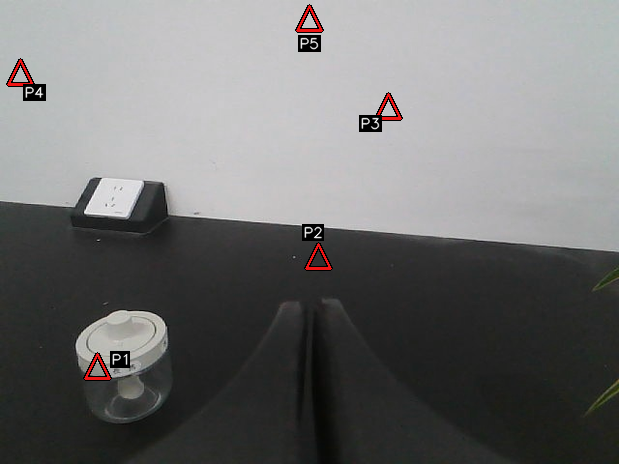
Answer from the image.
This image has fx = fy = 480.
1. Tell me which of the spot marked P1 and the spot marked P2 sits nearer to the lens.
The spot marked P1.
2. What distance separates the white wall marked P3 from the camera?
779 mm.
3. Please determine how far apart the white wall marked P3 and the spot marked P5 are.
184 mm.
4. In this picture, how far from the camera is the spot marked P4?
871 mm.
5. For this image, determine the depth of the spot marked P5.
743 mm.
